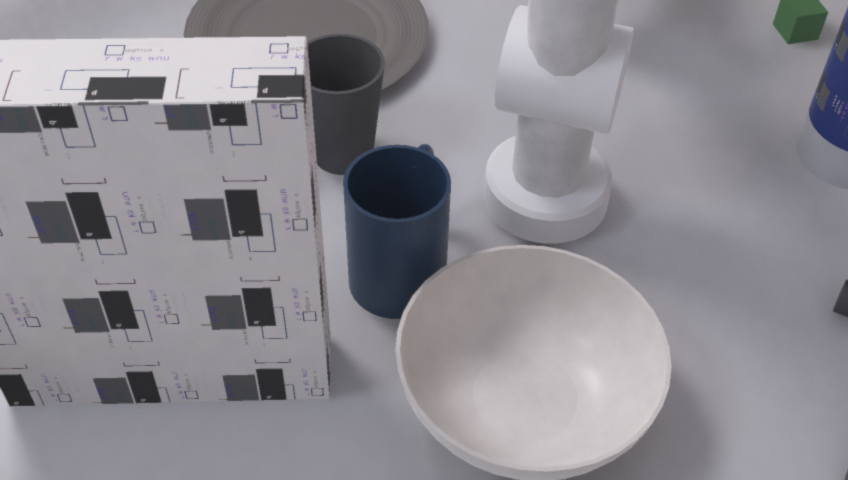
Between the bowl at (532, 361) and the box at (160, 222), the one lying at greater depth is the bowl.
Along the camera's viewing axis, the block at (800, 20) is 102.5 centimeters out.
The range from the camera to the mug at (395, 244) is 75.3 centimeters.
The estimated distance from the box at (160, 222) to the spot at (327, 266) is 24.2 centimeters.
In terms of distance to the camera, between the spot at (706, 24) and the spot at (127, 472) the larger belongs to the spot at (706, 24).
